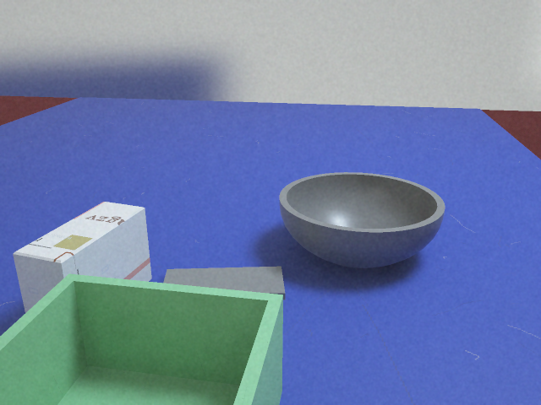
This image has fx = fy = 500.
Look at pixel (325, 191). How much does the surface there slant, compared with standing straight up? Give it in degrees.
16 degrees.
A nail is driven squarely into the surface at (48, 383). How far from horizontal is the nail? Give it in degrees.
0 degrees.
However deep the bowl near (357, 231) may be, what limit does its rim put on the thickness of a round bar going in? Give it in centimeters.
8.5 cm.
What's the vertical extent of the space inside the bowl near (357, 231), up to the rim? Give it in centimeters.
3.1 cm.
